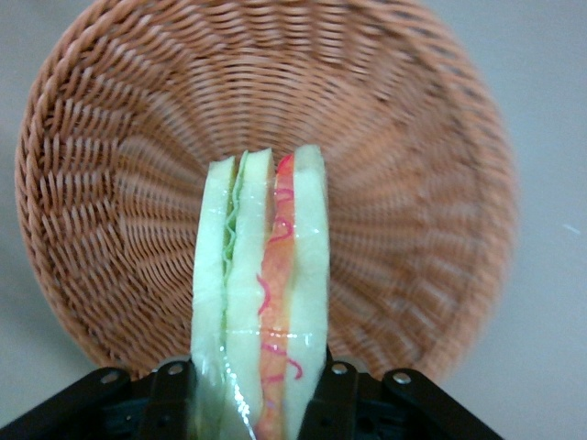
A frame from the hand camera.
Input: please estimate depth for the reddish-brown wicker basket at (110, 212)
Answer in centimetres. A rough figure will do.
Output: roughly 26 cm
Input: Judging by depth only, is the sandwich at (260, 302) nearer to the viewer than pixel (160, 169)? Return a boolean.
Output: true
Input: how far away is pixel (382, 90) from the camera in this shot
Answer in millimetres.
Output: roughly 213 mm
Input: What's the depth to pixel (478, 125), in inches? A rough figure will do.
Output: roughly 7 in
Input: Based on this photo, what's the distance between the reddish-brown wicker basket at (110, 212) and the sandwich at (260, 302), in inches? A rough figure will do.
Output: roughly 8 in
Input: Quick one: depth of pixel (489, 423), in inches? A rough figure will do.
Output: roughly 11 in
